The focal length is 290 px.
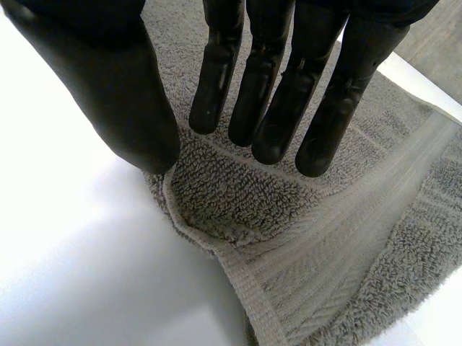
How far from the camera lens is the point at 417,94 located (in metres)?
0.49

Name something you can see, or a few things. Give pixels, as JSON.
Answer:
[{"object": "towel", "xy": [326, 252]}]

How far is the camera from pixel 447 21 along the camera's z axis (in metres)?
0.53

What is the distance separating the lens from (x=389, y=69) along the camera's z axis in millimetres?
525

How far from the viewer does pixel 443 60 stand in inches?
21.37

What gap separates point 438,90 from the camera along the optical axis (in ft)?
1.78

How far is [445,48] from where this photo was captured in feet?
1.77

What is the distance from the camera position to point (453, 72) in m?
0.54
